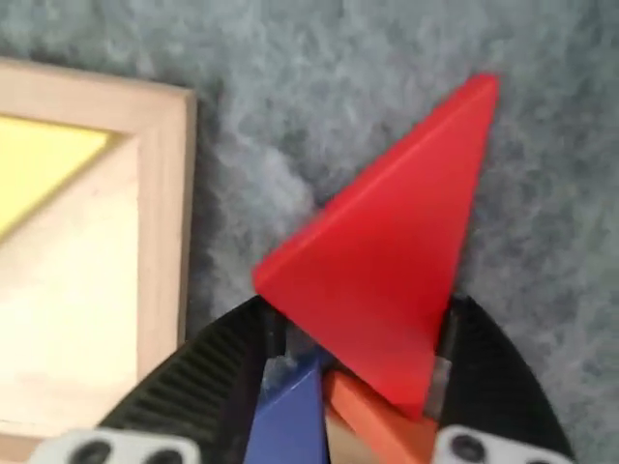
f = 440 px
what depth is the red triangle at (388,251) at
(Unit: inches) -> 4.0 inches
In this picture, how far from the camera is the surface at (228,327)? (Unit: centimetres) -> 10.3 centimetres
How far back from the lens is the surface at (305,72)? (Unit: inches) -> 3.7 inches
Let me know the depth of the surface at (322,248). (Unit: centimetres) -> 10.1 centimetres
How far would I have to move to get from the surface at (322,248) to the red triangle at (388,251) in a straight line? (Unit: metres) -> 0.015 metres
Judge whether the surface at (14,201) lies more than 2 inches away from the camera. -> yes
